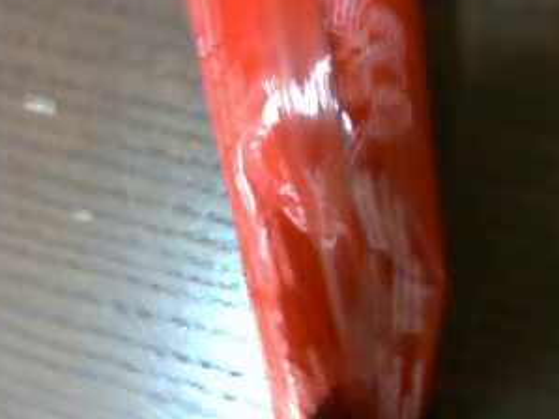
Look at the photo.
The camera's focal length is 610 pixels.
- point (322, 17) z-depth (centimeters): 8
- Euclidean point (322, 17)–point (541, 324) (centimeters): 5
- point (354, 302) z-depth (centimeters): 8
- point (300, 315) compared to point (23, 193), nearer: point (300, 315)
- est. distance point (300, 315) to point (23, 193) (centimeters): 5
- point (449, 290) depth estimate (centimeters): 9
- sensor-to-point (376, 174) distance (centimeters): 8
